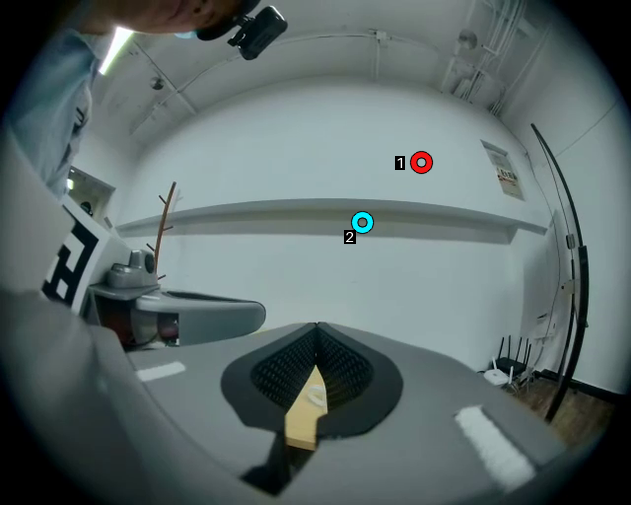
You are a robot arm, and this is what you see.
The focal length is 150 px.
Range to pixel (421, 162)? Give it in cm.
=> 71.6 cm from the camera.
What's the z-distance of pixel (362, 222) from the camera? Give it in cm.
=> Estimated at 84.8 cm.
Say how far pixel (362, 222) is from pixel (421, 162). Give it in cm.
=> The distance is about 53.4 cm.
